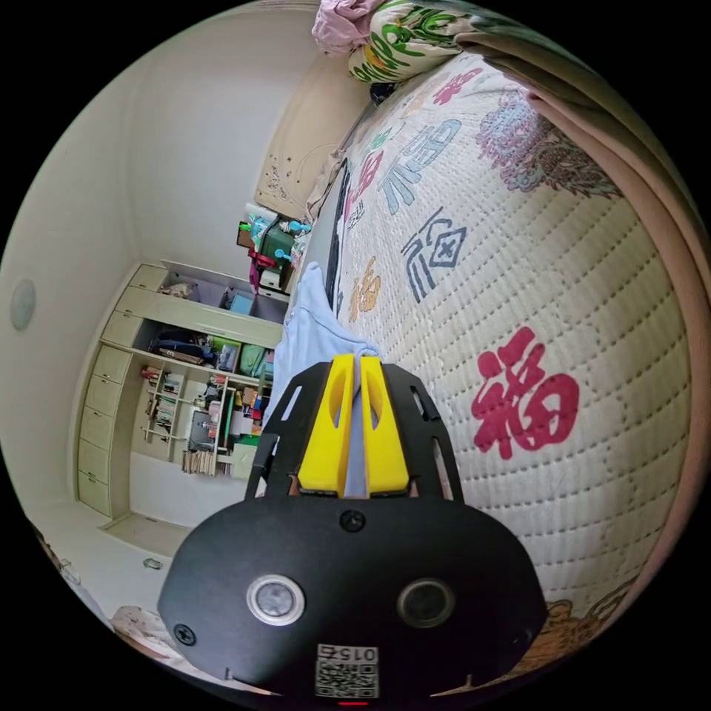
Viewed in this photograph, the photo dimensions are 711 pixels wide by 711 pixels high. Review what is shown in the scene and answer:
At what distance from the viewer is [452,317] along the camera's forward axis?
12.6 cm

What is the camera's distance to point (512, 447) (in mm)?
75

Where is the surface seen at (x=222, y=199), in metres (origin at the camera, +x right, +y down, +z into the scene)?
(-1.477, -1.817, 1.676)

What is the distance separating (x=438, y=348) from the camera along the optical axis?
0.133 metres

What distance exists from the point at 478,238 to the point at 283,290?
2.444 meters

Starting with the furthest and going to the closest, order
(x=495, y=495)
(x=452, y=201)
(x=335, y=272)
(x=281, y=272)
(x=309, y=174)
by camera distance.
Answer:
(x=281, y=272) → (x=309, y=174) → (x=335, y=272) → (x=452, y=201) → (x=495, y=495)

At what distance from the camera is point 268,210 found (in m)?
1.843

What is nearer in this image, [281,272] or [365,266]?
[365,266]

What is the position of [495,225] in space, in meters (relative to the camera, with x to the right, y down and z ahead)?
(0.092, -0.087, 0.101)

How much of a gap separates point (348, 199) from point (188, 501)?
3.768 m

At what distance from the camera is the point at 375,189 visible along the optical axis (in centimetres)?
30.1

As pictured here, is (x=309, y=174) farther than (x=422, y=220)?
Yes

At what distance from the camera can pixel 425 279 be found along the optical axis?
15.5 cm

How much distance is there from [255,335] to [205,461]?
1851 millimetres

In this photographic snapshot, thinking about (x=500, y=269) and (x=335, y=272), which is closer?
(x=500, y=269)

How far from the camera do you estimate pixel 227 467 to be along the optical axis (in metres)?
2.246

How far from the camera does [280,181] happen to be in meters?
1.544

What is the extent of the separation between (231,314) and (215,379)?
982 mm

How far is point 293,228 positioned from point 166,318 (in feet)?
7.555

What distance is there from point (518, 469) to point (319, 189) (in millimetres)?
1979

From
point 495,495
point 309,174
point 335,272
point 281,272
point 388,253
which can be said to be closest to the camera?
point 495,495

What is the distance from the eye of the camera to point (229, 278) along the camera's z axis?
8.653ft

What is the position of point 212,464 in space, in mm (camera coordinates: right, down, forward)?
(-1735, 1270, 2056)
